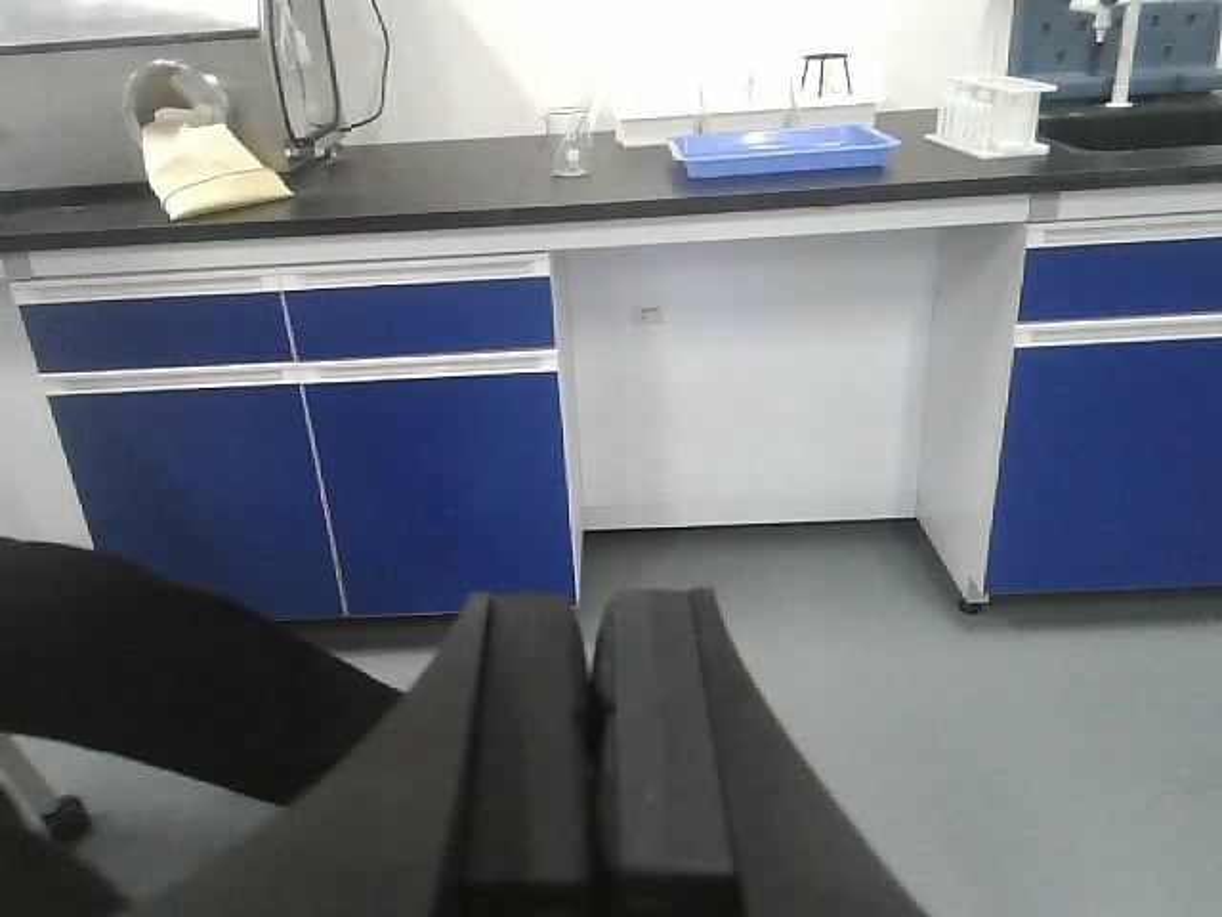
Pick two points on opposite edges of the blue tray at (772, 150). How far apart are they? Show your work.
Physical size ≈ 31.9 cm
Opposite edges: (675, 157), (898, 142)
Size in pixels = √((898 − 675)² + (157 − 142)²) = 224 px
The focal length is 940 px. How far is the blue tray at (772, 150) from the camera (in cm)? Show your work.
Depth = focal length × physical size ÷ size in pixels = 940 × 31.9 ÷ 224 = 133.9 cm
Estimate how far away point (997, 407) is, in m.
1.41
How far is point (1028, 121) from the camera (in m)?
1.35
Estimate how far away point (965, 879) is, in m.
1.12
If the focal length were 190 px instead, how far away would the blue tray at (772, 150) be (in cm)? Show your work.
Depth = focal length × physical size ÷ size in pixels = 190 × 31.9 ÷ 224 = 27.1 cm
